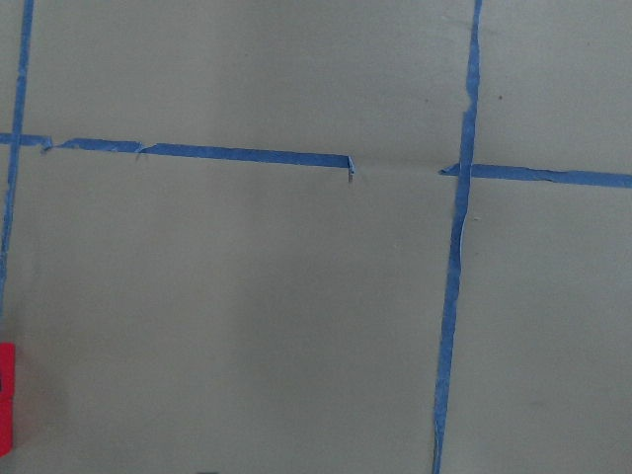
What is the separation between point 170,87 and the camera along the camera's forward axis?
1.289ft

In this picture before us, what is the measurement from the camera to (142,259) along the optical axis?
393mm

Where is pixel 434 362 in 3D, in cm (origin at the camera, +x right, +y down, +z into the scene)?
(9.0, 9.9, 35.3)

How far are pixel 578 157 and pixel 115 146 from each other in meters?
0.38

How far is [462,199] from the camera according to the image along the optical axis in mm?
353

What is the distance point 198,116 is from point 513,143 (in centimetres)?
25.5

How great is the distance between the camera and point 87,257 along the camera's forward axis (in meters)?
0.40

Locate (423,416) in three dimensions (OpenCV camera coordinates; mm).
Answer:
(82, 140, 354)

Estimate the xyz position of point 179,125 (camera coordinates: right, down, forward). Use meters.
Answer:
(-0.118, -0.094, 0.391)

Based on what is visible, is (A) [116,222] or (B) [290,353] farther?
(A) [116,222]

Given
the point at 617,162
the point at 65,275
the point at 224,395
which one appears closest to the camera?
the point at 617,162

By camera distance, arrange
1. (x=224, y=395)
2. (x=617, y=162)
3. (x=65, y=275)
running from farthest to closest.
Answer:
(x=65, y=275)
(x=224, y=395)
(x=617, y=162)

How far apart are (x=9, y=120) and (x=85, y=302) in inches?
7.19

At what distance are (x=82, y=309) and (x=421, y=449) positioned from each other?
1.010ft

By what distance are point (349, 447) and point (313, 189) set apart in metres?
0.21

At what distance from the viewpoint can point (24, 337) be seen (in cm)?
40.9

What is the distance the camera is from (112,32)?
0.40 meters

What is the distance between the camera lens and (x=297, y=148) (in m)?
0.38

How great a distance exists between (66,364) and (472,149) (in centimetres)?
38.9

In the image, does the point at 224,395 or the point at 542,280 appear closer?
the point at 542,280

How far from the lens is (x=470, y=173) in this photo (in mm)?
353

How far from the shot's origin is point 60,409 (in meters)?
0.40
